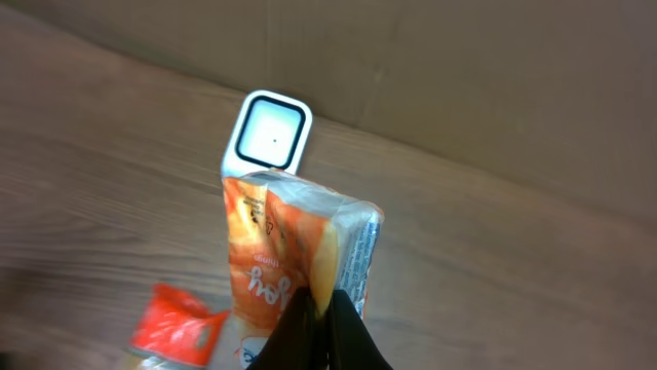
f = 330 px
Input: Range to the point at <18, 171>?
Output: roughly 42.3 centimeters
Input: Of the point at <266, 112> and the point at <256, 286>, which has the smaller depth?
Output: the point at <256, 286>
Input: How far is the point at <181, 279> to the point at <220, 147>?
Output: roughly 18.4 centimeters
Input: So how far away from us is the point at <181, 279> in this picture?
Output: roughly 39.9 centimeters
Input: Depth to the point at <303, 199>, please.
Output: roughly 10.0 centimeters
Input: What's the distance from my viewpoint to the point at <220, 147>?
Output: roughly 47.4 centimeters
